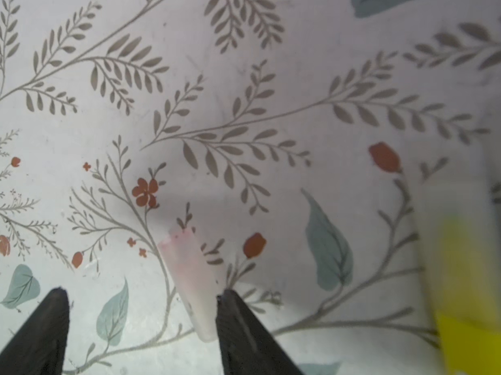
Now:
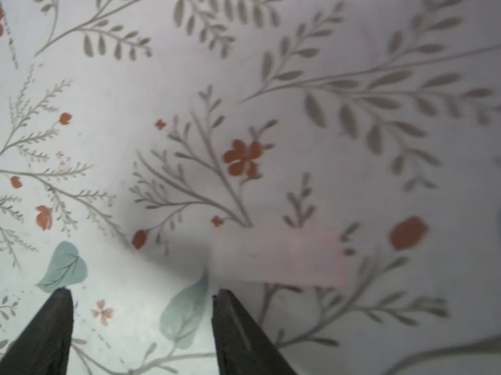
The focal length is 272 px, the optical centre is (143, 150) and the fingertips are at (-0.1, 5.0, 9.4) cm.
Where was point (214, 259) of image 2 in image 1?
[131, 272]
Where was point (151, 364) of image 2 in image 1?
[92, 361]
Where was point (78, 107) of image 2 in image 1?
[25, 152]
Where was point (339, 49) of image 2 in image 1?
[202, 110]
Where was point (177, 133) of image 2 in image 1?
[98, 173]
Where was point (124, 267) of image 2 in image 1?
[67, 282]
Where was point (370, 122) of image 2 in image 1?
[225, 164]
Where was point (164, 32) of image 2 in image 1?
[85, 94]
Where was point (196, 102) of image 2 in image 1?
[110, 149]
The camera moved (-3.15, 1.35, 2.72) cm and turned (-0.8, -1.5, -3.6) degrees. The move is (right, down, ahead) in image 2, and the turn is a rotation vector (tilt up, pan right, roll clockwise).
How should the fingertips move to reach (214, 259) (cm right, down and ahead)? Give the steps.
In image 1: (131, 272)
Lens distortion: small
Corrected for the turn = (131, 272) rotated by (0.8, 1.5, 3.6) degrees = (131, 267)
Shift in x = 131 - 214 = -83 px
Pixels from centre = 131 - 143 = -12 px
Depth = (focal length * move right - pixels from centre * move ahead) / shift = (272 * (-3.15) - (-12) * 2.72) / (-83) = (-856.8 - (-32.64)) / (-83) = -824.16 / (-83) = 9.9 cm
Right of the camera ~ 2.6 cm
Down from the camera ~ 3.7 cm
From the fingertips = (right, down, depth) - fingertips = (2.6, 3.7, 9.9) - (-0.1, 5.0, 9.4) = (2.7, -1.3, 0.5) cm
Would the fingertips close on that exact spot? maybe
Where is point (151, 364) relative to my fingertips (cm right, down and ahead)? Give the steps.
In image 1: (92, 361)
Lens distortion: small
Corrected for the turn = (92, 361) rotated by (0.8, 1.5, 3.6) degrees = (87, 351)
Shift in x = 87 - 151 = -64 px
Pixels from centre = 87 - 143 = -56 px
Depth = (focal length * move right - pixels from centre * move ahead) / shift = (272 * (-3.15) - (-56) * 2.72) / (-64) = (-856.8 - (-152.32)) / (-64) = -704.48 / (-64) = 11.0 cm
Right of the camera ~ 0.3 cm
Down from the camera ~ 8.2 cm
From the fingertips = (right, down, depth) - fingertips = (0.3, 8.2, 11.0) - (-0.1, 5.0, 9.4) = (0.4, 3.2, 1.6) cm
Would the fingertips close on that exact spot? no
